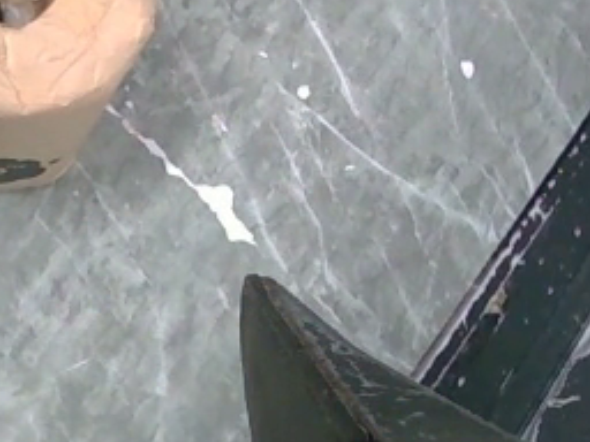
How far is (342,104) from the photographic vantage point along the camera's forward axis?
0.492 meters

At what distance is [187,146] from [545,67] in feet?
0.763

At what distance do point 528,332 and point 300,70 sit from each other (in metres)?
0.183

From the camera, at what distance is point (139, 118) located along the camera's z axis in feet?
1.440

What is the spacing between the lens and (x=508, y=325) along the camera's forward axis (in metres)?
0.502

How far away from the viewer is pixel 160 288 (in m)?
0.423

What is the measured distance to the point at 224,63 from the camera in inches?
18.40

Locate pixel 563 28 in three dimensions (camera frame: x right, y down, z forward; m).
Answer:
(0.158, -0.116, 0.573)

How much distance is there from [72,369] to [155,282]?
57mm

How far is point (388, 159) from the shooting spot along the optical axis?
496mm

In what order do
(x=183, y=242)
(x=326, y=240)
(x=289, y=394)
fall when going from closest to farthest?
(x=289, y=394) < (x=183, y=242) < (x=326, y=240)

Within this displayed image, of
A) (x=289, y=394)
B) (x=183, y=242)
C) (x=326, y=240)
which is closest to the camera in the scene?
(x=289, y=394)

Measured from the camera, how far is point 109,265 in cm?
41.5

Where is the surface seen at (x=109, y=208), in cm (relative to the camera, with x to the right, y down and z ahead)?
(-8.8, -0.6, 42.1)

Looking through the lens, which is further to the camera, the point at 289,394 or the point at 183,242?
the point at 183,242

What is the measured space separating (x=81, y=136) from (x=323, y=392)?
28.2 cm

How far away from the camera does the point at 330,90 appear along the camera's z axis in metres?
0.491

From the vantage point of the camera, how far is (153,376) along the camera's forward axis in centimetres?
41.2

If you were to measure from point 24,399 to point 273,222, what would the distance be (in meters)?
0.151

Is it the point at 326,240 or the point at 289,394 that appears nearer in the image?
the point at 289,394

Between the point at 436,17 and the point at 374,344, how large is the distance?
0.640ft

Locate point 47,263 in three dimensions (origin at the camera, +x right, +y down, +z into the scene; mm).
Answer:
(-113, 20, 402)
